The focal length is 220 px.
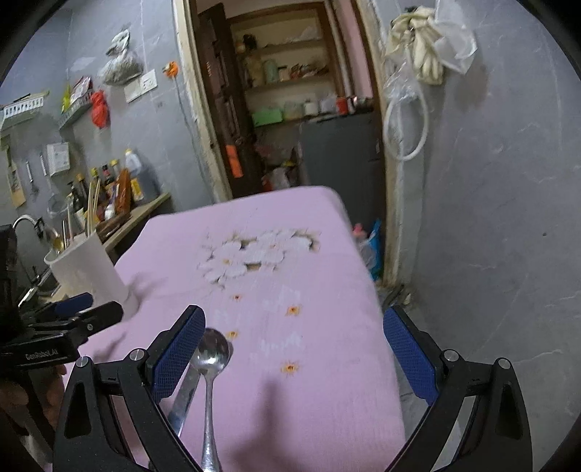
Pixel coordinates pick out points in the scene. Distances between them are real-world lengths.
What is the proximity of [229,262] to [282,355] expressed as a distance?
0.18 meters

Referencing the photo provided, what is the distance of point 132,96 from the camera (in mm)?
588

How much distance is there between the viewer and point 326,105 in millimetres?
1634

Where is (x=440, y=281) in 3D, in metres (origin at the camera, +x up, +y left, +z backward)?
(-0.147, -0.589, -0.735)

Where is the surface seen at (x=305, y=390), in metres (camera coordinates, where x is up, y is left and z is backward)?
(-0.110, -0.011, -0.144)

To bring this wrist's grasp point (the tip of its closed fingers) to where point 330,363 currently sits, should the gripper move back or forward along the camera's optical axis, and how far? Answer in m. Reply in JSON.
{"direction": "forward", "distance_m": 0.031}

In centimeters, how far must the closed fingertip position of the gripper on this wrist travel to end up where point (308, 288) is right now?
11.3

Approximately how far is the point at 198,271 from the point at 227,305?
0.354 feet

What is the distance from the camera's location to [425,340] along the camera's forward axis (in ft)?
0.24

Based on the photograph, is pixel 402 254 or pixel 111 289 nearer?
pixel 111 289

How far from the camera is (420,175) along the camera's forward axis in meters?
0.77

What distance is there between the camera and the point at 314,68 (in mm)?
1548

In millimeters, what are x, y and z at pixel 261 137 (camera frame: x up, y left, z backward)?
(990, 281, -1885)

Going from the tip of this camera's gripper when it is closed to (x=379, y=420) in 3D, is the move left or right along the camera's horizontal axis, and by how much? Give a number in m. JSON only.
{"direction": "right", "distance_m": 0.060}

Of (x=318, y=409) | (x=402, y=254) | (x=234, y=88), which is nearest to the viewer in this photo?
(x=318, y=409)

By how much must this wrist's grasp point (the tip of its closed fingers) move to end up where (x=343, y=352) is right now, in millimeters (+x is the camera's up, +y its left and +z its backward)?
(-53, -42, -37)

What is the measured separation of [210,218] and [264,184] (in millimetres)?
1322

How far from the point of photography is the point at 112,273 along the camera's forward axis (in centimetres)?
23.2

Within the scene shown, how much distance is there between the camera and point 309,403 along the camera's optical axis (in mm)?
134

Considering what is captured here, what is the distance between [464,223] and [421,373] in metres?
0.69

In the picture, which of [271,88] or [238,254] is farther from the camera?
[271,88]

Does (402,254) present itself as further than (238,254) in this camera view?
Yes

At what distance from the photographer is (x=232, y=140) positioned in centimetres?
140.9

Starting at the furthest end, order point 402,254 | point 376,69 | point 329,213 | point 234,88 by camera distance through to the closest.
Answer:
point 234,88 > point 402,254 > point 376,69 > point 329,213

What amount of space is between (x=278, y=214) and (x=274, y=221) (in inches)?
1.04

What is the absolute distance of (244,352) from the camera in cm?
18.3

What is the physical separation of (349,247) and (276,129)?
1893 mm
